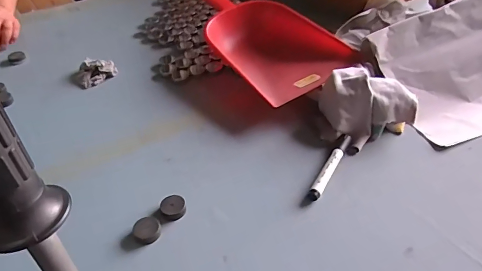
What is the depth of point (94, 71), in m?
0.733
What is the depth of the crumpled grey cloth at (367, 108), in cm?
62.0
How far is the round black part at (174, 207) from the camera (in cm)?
50.6
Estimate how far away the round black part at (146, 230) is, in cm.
48.0
